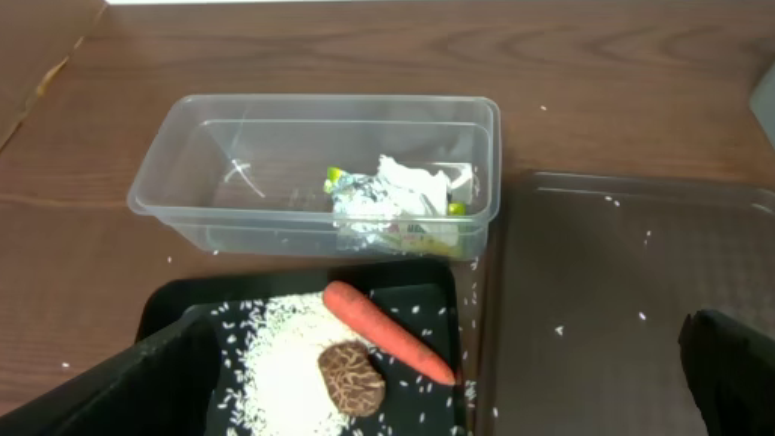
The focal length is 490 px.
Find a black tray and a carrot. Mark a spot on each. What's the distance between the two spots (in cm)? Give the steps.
Black tray: pixel (409, 284), depth ≈ 45.6 cm
Carrot: pixel (349, 305), depth ≈ 42.2 cm
Difference across the image ≈ 5.0 cm
Depth difference = 45.6 - 42.2 = 3.4 cm
Total distance = √(difference across the image² + depth difference²) = √(5.0² + 3.4²) = 6.0 cm
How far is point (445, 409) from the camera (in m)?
0.39
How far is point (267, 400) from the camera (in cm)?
40.4
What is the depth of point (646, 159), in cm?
52.7
